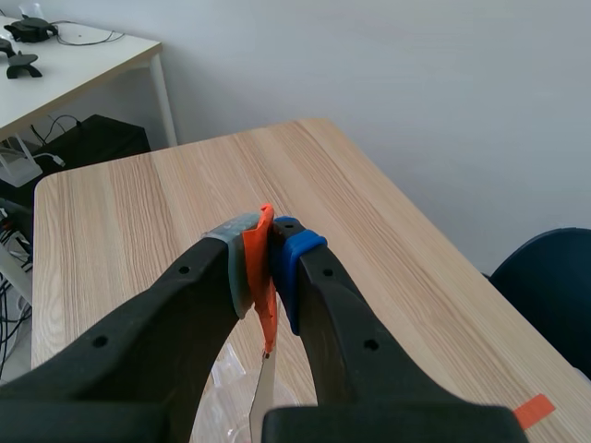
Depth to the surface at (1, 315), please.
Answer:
approximately 1190 mm
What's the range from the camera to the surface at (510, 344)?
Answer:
approximately 465 mm
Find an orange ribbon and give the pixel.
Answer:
(263, 281)
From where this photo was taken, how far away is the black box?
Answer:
approximately 1179 mm
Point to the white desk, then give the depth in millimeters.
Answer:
(75, 59), 1001 mm
